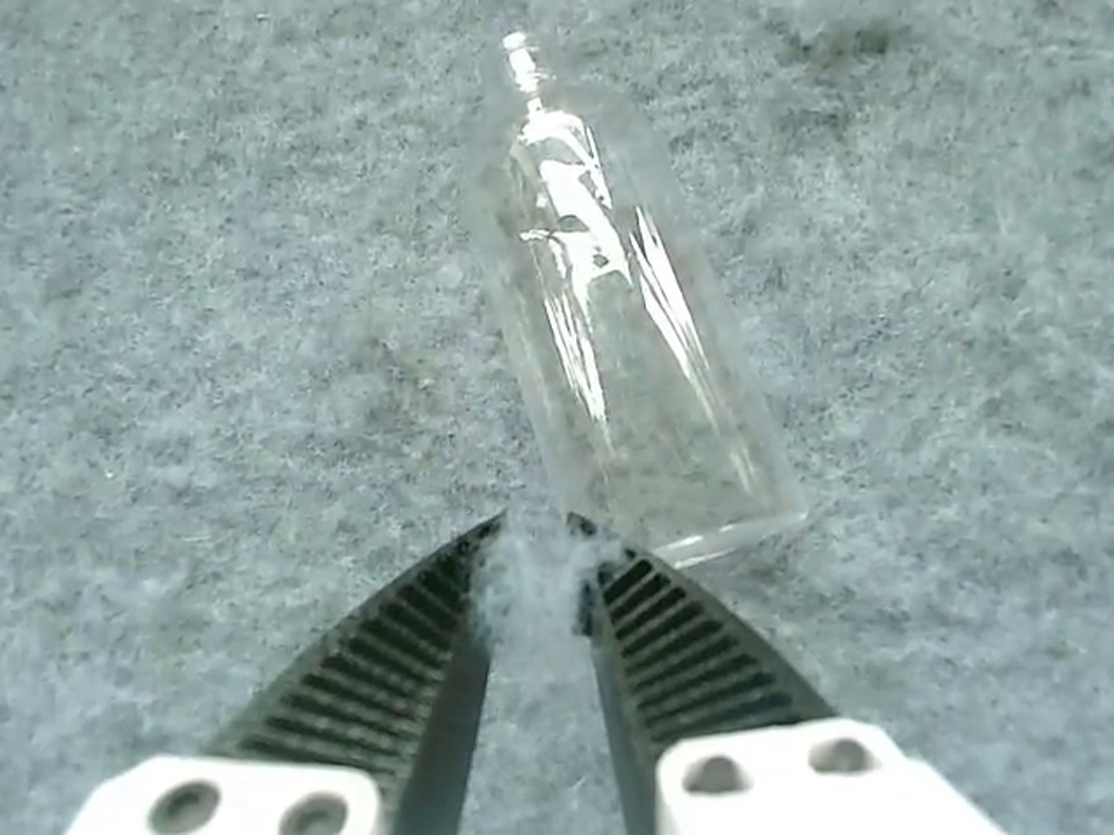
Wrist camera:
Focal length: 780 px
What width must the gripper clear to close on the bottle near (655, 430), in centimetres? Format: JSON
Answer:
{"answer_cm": 4.8}
